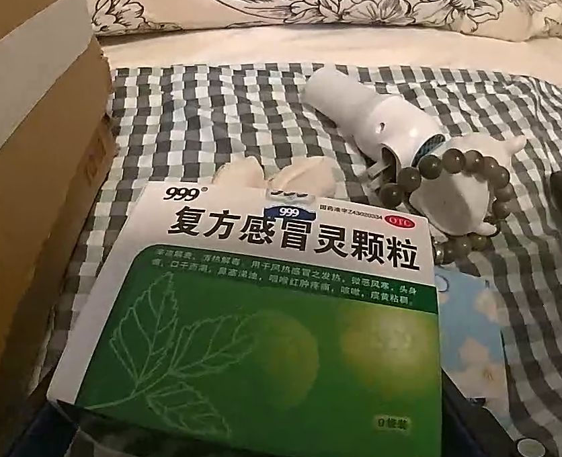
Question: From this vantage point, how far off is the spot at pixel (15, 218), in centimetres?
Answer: 12.0

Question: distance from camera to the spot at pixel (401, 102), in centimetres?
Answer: 23.5

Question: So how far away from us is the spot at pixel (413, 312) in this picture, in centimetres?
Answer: 9.8

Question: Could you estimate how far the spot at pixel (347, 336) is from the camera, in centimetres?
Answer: 9.3

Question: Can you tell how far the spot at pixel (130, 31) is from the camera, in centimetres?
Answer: 34.3

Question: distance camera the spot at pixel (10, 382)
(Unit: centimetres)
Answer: 11.5

